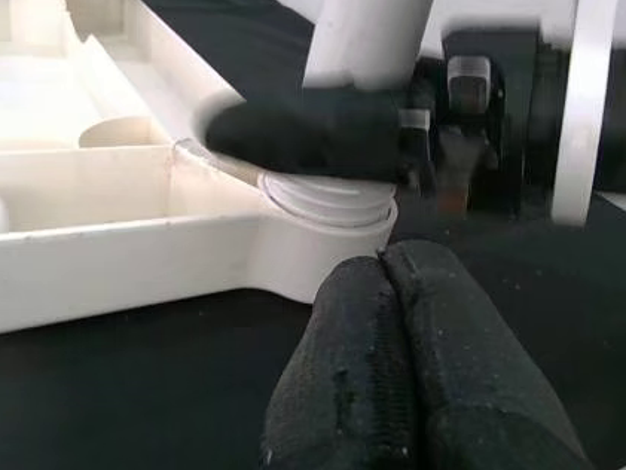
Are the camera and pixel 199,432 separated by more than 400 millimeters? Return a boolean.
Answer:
false
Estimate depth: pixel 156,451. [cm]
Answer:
17.3 centimeters
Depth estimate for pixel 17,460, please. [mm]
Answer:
166 millimeters
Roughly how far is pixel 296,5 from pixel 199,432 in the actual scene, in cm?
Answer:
56.7 centimeters
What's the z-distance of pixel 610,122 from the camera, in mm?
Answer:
150 millimeters
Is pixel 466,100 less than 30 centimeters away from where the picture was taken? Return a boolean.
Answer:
true
